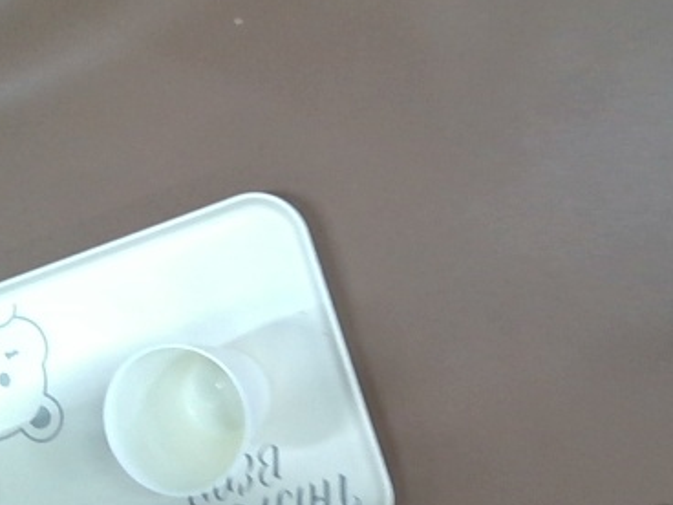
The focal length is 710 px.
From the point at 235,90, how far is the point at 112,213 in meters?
0.107

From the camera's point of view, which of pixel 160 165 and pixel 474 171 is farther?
pixel 160 165

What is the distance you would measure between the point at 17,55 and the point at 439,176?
10.85 inches

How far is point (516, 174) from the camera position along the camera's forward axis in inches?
16.12

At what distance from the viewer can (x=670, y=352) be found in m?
0.391

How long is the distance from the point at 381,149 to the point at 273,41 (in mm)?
92

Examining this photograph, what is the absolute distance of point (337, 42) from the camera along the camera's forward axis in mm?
429

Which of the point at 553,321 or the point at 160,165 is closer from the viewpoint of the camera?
the point at 553,321

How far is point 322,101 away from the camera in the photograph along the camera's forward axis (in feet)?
1.407

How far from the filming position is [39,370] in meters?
0.449

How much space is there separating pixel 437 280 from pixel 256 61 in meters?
0.170

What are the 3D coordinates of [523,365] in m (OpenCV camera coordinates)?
(0.109, 0.065, 0.404)

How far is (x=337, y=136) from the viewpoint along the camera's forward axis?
42.7 centimetres

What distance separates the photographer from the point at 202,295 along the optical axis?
1.423ft

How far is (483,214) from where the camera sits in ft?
1.350

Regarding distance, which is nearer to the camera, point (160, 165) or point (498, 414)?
point (498, 414)

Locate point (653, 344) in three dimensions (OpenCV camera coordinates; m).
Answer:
(0.180, 0.052, 0.392)

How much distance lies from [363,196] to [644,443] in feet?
0.709

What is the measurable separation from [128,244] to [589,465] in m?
0.304

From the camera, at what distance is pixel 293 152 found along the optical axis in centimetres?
43.0

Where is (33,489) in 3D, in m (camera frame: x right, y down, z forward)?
(-0.195, 0.153, 0.448)
